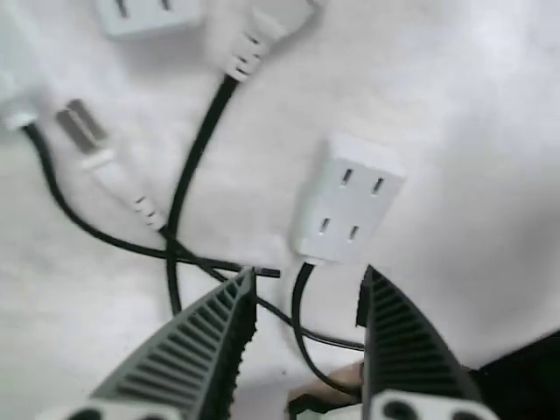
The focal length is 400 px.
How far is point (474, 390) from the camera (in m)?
0.081
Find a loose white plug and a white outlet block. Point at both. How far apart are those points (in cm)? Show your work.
Loose white plug: pixel (87, 140), depth ≈ 13.8 cm
White outlet block: pixel (346, 209), depth ≈ 15.4 cm
Difference in the image plane ≈ 9.5 cm
Depth difference = 15.4 - 13.8 = 1.6 cm
Total distance = √(difference in the image plane² + depth difference²) = √(9.5² + 1.6²) = 9.6 cm
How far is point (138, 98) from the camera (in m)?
0.130
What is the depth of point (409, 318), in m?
0.102
